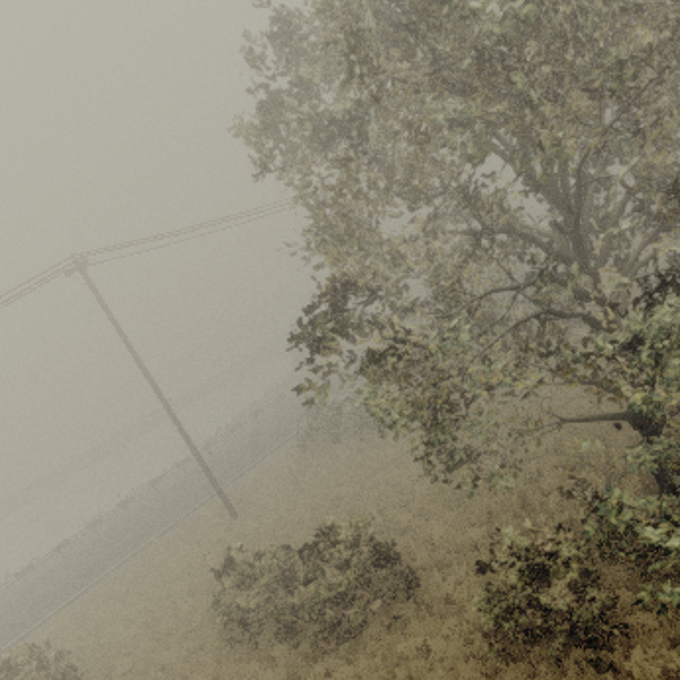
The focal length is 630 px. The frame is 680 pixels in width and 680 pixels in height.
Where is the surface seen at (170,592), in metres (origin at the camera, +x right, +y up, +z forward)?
(-6.12, -9.34, 22.84)

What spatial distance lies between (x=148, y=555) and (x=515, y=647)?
20222 millimetres

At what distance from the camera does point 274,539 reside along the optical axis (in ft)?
75.2

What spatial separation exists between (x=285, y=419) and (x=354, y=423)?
11805 millimetres

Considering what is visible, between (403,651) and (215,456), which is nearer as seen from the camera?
(403,651)

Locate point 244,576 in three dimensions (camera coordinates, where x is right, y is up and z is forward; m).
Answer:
(-2.45, -6.29, 16.24)

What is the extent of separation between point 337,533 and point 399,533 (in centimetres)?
462

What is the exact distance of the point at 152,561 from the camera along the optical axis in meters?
27.6

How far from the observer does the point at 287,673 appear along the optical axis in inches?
592

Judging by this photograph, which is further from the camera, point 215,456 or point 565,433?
point 215,456

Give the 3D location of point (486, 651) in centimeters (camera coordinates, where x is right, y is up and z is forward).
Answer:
(304, -652, 1210)

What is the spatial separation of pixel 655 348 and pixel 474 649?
731 centimetres

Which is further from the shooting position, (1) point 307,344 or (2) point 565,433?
(2) point 565,433

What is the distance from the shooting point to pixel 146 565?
27767 millimetres

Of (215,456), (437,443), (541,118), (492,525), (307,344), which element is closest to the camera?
(541,118)

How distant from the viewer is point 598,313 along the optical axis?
10979 mm

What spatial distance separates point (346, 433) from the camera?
102 feet

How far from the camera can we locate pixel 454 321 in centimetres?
1091

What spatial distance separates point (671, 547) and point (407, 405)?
4.75 meters

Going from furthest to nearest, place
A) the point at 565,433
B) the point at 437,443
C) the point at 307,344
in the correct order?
the point at 565,433 → the point at 437,443 → the point at 307,344
